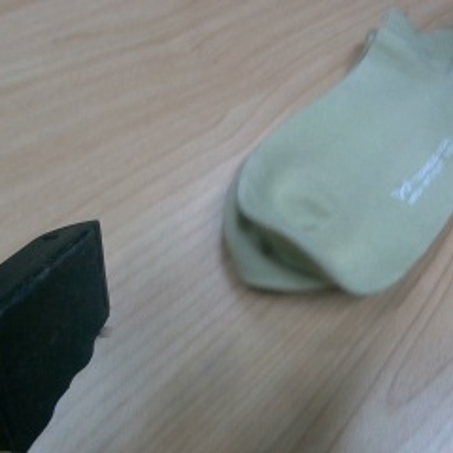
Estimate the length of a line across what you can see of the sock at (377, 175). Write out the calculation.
Actual size ≈ 7.7 cm
Opposite edges: (308, 107), (437, 234)
Size in the image = √((437 − 308)² + (234 − 107)²) = 181 px
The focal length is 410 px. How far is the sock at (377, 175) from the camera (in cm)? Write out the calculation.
Depth = focal length × actual size ÷ size in the image = 410 × 7.7 ÷ 181 = 17.4 cm
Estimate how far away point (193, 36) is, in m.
0.226
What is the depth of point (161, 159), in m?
0.174
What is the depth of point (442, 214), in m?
0.168
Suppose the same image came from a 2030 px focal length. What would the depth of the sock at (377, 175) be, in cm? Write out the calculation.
Depth = focal length × actual size ÷ size in the image = 2030 × 7.7 ÷ 181 = 86.4 cm
